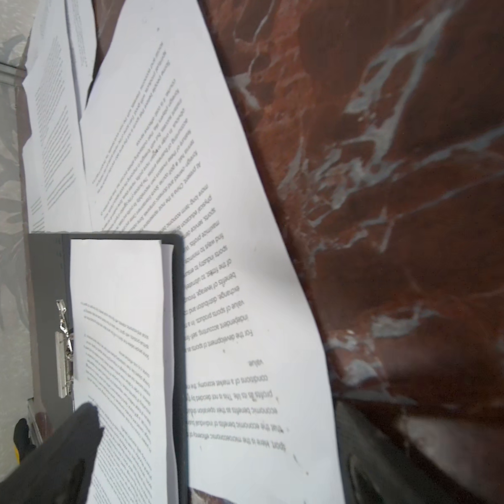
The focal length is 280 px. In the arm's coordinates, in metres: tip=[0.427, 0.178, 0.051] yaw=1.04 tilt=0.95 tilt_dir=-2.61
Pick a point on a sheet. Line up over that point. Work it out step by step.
Sheet: at (170, 170)
Going straight down, the gripper lands at: (276, 380)
Error right in the image ≈ -0.076 m
Error up in the image ≈ 0.092 m
Image right, in the arm's axes = (cos(yaw), sin(yaw)) = (cos(1.04), sin(1.04)) = (0.506, 0.862)
Image up, in the arm's axes = (-sin(yaw), cos(yaw)) = (-0.862, 0.506)
Move = error right · image right + error up · image up = -0.076 · (0.506, 0.862) + 0.092 · (-0.862, 0.506) = (-0.118, -0.019) m
Target = tip + move = (0.427, 0.178) + (-0.118, -0.019) = (0.309, 0.159) m
Length of the move = √((-0.118)² + (-0.019)²) = 0.120 m
Lined up already (within 0.02 m)? 0.120 ≥ 0.02, so no
